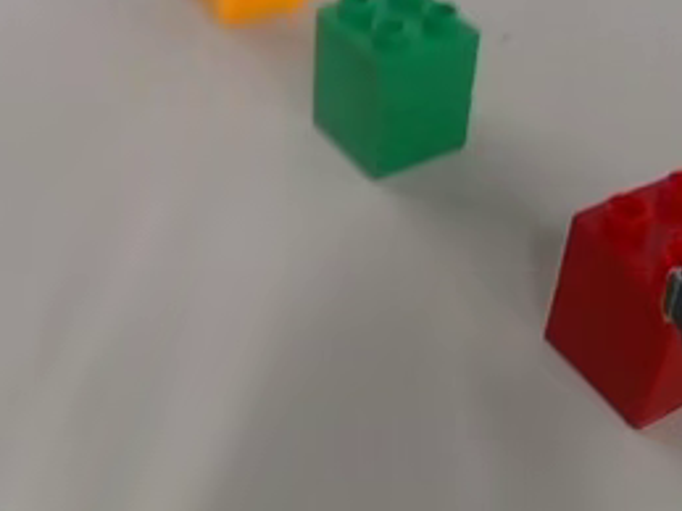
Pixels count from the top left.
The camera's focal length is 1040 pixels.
(1) What distance separates the surface at (430,214) from the camera, in centimeters?
Solution: Measured from the camera, the surface at (430,214) is 27.3 centimetres away.
(2) Which sits in front relative to the camera, the surface at (377,349) or the surface at (333,101)?
Solution: Measured from the camera, the closer of the surface at (377,349) and the surface at (333,101) is the surface at (377,349).
(3) Pick the nearer of the surface at (259,478) and the surface at (409,1).
Solution: Comparing how far the surface at (259,478) and the surface at (409,1) are from the camera, the nearer is the surface at (259,478).
(4) In this photo, does the surface at (259,301) lie less than 60 centimetres from the point the shot was taken from? Yes or no?
Solution: Yes
